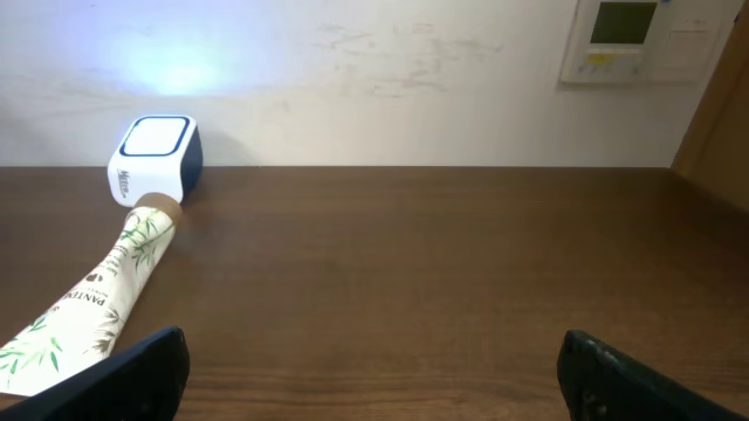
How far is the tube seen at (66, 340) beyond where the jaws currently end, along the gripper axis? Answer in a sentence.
Ignoring sideways offset, the tube seen at (66, 340) is ahead of the fingertips along the tool axis by 133 millimetres.
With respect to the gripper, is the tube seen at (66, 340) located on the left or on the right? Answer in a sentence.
With the gripper as reference, the tube seen at (66, 340) sits to the left.
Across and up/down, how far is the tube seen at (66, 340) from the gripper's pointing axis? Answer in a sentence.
To center the tube seen at (66, 340) on the tool axis, the gripper moves 220 millimetres left and 127 millimetres down.
